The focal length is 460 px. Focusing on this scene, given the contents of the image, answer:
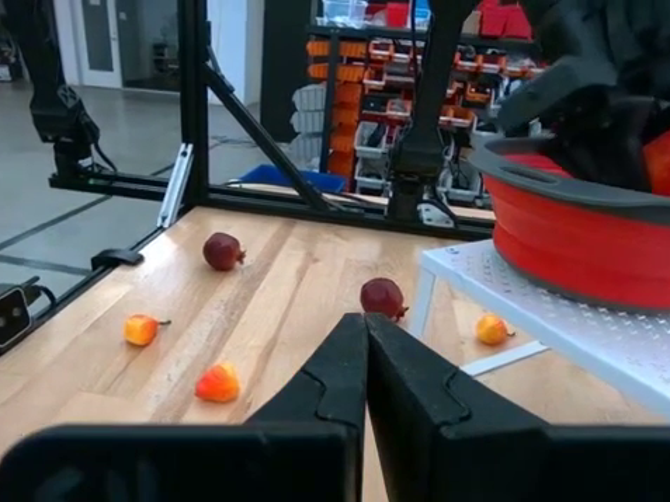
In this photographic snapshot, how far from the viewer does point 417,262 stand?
66.5 centimetres

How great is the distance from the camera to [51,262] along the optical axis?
223.4 cm

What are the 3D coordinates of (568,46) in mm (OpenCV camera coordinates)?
(148, -130, 294)

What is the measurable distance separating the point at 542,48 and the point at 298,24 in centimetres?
441.6

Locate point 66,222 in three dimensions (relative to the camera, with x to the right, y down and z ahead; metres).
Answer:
(-1.654, -0.177, 2.714)

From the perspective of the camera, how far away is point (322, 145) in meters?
2.937

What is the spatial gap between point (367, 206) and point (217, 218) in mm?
263

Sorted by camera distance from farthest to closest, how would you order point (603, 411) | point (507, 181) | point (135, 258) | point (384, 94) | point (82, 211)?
point (82, 211) → point (384, 94) → point (135, 258) → point (603, 411) → point (507, 181)

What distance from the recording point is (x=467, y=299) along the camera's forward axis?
57.4 centimetres

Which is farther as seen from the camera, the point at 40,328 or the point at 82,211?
the point at 82,211

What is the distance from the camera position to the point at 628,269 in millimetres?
257

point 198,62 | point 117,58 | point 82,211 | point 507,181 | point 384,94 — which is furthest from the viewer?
point 117,58

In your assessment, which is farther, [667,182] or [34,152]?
[34,152]

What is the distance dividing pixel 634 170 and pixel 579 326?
9.4cm

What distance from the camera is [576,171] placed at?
0.283m

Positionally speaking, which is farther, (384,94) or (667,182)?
(384,94)

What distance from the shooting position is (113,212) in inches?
115.86

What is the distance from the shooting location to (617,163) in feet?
0.867

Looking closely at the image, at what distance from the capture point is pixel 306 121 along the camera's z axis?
2.954m

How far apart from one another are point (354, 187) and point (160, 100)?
403.7 cm

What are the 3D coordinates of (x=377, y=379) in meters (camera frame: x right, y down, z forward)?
(0.008, 0.024, 0.085)

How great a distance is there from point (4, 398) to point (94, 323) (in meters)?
0.114

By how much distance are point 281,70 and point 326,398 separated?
189.65 inches
